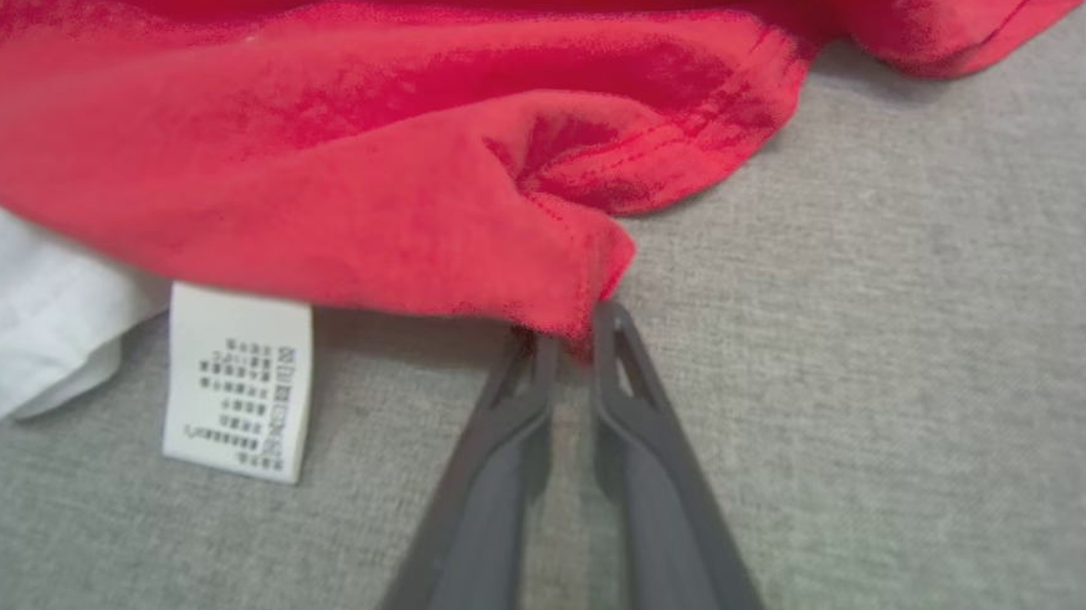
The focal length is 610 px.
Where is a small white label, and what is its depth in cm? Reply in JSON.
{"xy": [237, 332], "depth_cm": 10.0}
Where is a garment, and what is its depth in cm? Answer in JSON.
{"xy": [27, 305], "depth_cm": 10.1}
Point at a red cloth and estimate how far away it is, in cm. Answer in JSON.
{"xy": [319, 68], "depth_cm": 11.8}
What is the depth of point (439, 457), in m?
0.101
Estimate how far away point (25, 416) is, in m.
0.103
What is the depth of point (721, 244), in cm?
12.5
